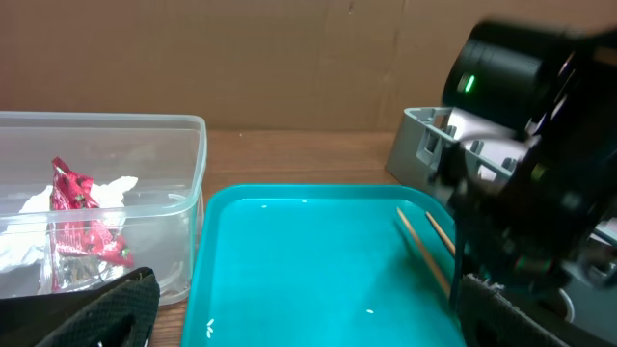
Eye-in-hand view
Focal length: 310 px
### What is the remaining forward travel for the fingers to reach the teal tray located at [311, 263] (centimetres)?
~17.9 cm

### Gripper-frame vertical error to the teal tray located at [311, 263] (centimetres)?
down 15.2 cm

